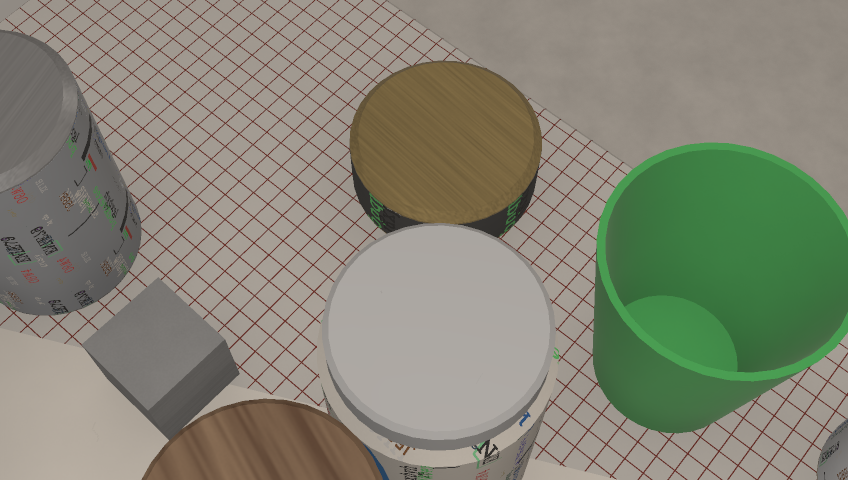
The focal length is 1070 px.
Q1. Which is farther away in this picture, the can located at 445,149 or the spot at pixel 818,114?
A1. The spot at pixel 818,114.

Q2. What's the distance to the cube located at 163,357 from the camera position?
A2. 16.3 inches.

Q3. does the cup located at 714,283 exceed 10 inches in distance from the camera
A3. Yes.

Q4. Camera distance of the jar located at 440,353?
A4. 12.6 inches.

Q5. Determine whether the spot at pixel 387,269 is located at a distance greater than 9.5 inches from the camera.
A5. Yes.

